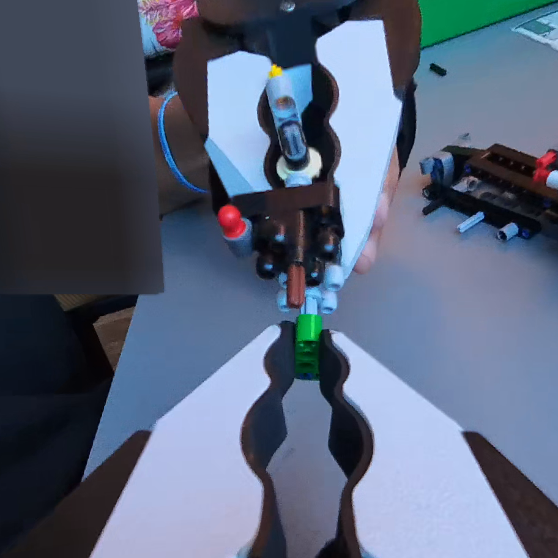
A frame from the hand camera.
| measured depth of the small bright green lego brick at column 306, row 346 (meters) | 0.136 |
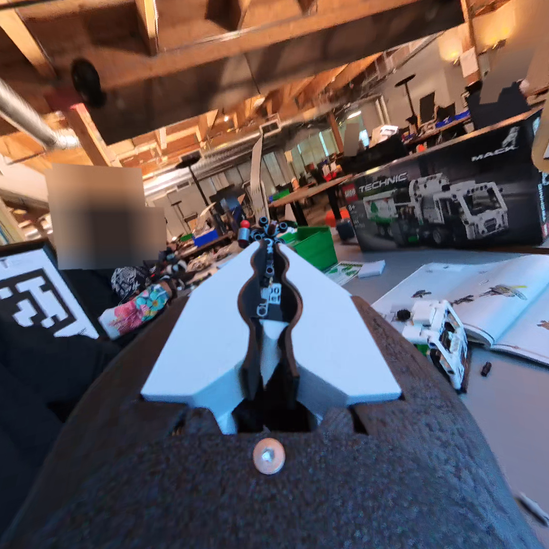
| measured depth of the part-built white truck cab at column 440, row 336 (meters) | 0.254 |
